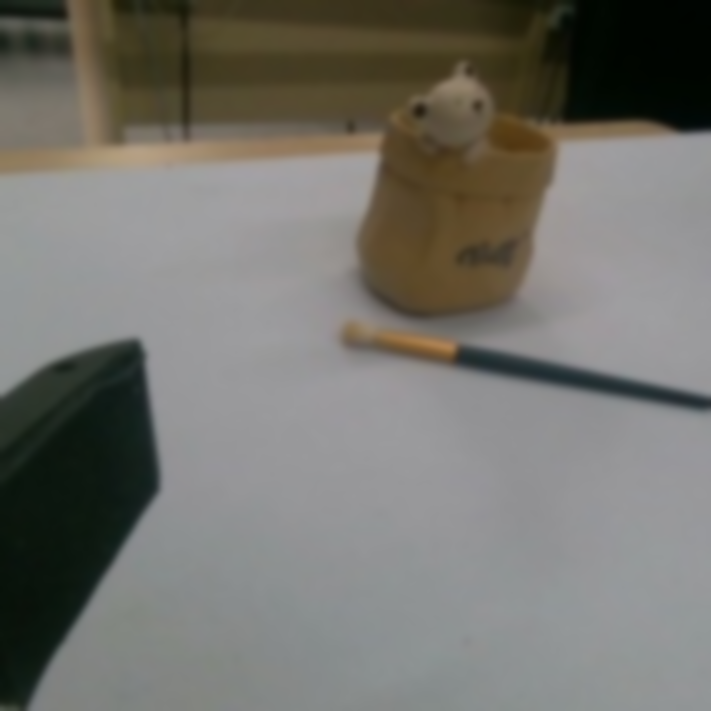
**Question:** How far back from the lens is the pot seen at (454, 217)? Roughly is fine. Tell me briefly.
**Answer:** Looks like 27 cm.

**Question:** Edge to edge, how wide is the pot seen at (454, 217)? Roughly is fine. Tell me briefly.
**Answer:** My estimate is 7 cm.

